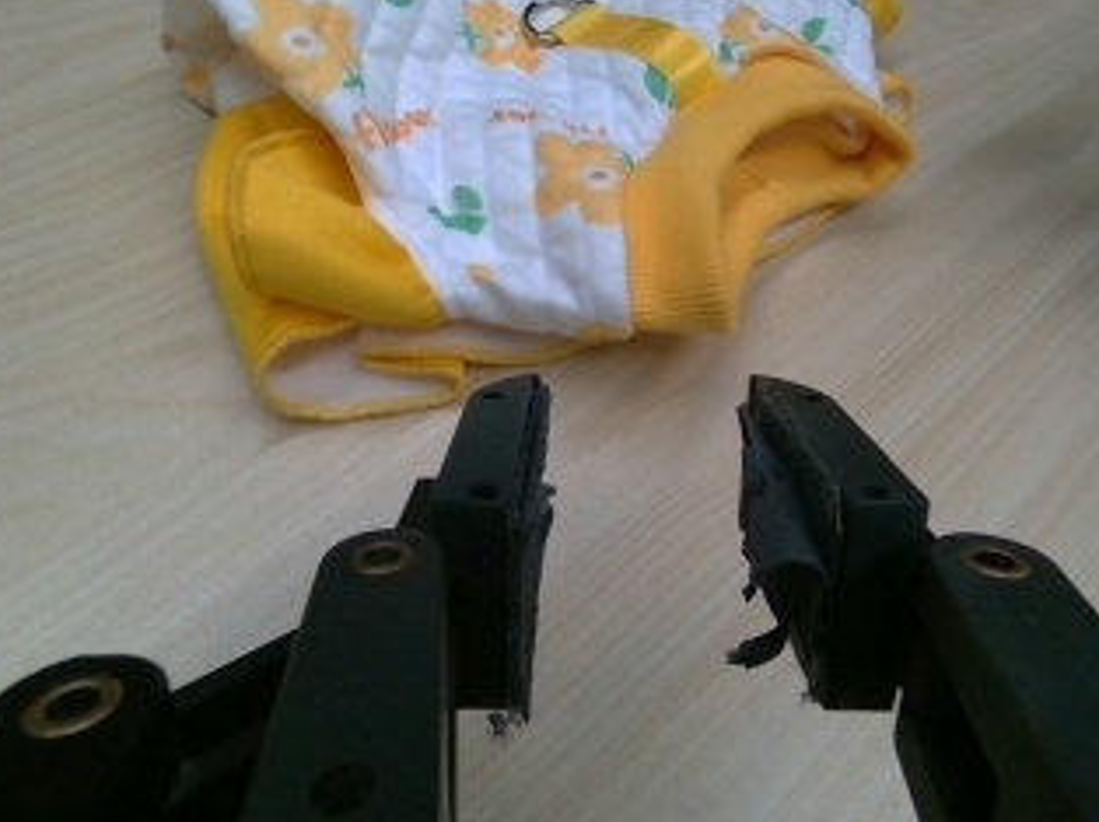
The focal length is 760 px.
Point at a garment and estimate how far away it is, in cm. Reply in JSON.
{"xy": [491, 201], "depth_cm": 16.8}
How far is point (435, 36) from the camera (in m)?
0.193
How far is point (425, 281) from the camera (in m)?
0.155
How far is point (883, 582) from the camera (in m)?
0.074
